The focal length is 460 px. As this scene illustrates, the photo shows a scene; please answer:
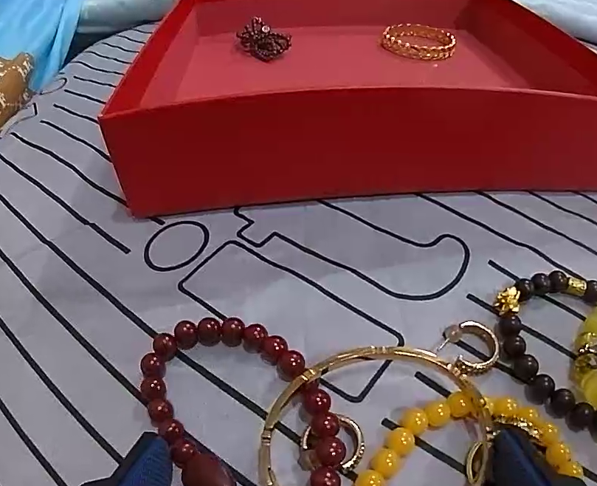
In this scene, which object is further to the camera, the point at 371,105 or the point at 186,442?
the point at 371,105

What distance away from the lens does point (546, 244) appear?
0.163m

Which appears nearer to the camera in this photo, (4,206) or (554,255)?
(554,255)

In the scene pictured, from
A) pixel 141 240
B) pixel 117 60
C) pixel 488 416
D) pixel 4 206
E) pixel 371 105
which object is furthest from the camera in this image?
pixel 117 60

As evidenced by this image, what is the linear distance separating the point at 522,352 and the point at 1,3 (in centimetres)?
51.9

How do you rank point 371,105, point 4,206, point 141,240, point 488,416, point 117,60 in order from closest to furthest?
1. point 488,416
2. point 371,105
3. point 141,240
4. point 4,206
5. point 117,60

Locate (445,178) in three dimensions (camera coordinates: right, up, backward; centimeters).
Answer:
(5.9, 2.7, -17.6)

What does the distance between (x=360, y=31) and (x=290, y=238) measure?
24.3cm

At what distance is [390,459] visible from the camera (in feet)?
0.348

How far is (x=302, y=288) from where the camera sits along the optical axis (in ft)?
0.499

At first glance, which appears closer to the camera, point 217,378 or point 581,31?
point 217,378

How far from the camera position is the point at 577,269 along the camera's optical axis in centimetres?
15.3

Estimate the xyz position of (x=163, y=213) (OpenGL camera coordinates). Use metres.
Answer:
(-0.054, 0.013, -0.178)

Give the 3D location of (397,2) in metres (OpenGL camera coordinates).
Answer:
(0.077, 0.202, -0.334)

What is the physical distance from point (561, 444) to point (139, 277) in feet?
0.494

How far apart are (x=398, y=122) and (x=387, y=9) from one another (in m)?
0.240

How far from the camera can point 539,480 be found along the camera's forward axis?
0.076 metres

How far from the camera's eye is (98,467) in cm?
10.9

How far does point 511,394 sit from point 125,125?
6.04 inches

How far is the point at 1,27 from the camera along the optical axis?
0.336 meters

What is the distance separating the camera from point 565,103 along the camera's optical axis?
0.490 ft

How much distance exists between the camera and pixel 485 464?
0.103m

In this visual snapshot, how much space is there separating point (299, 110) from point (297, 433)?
0.103 m
